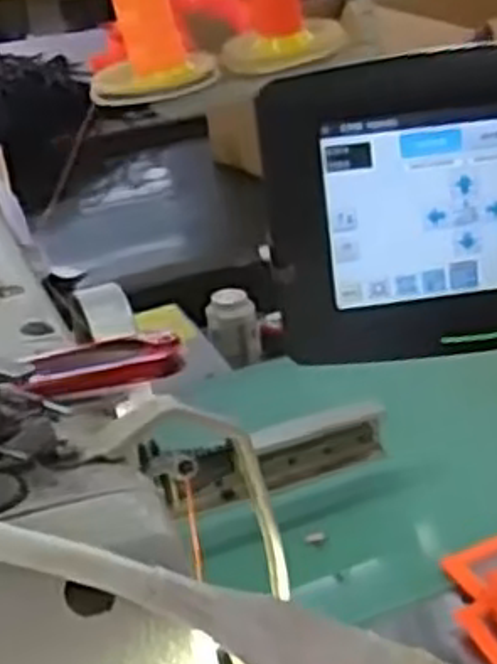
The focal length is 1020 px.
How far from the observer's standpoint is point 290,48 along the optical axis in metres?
1.00

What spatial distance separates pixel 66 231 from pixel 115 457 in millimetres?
1142

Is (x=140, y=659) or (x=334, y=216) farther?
(x=334, y=216)

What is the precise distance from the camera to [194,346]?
0.89 m

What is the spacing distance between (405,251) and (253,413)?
0.33m

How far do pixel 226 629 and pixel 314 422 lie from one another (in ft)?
1.36

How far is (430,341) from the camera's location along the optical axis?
1.609ft

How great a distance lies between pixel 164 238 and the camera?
1.23 metres

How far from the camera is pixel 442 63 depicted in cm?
44.6

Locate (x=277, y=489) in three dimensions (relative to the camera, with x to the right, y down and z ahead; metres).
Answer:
(0.018, 0.101, 0.645)

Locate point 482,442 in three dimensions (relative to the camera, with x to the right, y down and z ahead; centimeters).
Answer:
(17.3, 8.1, 73.9)

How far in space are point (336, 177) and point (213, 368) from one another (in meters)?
0.39

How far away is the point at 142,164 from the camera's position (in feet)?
5.29

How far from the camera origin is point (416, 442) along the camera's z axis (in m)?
0.75

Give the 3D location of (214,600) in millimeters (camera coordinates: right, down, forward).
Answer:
(-8, 63, 236)

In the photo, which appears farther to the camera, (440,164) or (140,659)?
(440,164)

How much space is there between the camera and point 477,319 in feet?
1.61

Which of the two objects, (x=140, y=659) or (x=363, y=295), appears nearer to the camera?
(x=140, y=659)

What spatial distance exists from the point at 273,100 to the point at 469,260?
117mm

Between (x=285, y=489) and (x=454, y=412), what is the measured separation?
0.17m

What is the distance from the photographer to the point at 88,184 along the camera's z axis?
5.286ft
